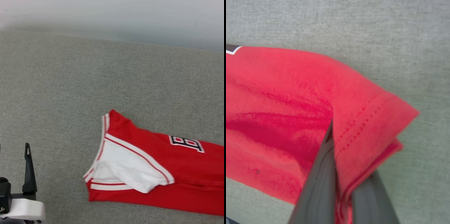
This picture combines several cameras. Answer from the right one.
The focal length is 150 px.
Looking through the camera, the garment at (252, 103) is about 6 in away.
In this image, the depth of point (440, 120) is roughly 4 in.
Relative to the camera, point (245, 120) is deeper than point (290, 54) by 1 in.
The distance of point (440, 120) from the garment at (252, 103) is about 6 in.
